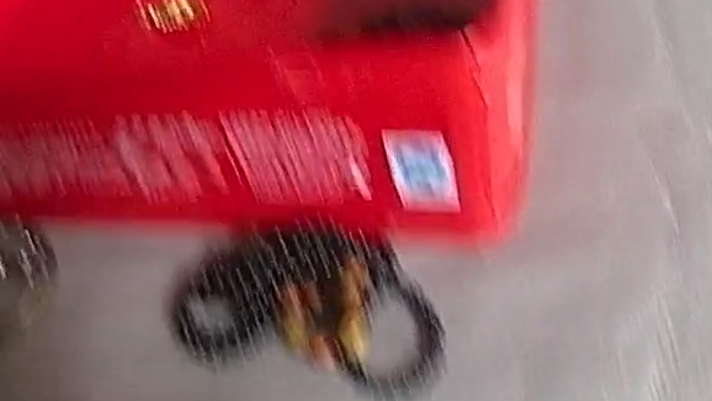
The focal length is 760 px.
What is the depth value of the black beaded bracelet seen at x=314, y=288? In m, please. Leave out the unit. 0.20
